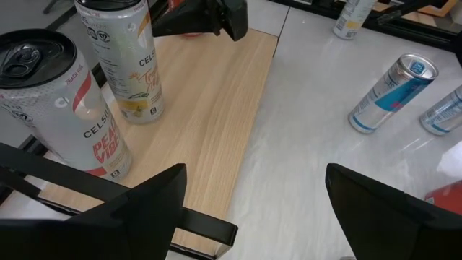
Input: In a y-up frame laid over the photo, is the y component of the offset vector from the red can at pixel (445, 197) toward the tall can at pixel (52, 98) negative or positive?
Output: positive
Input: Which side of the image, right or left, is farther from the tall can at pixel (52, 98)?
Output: right
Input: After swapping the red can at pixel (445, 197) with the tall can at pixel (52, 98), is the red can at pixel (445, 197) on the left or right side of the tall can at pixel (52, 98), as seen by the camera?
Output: left
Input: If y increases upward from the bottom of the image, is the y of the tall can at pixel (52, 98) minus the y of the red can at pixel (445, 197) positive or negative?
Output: positive
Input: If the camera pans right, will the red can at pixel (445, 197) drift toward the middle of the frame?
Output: yes
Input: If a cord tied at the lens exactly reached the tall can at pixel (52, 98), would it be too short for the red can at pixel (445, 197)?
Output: yes
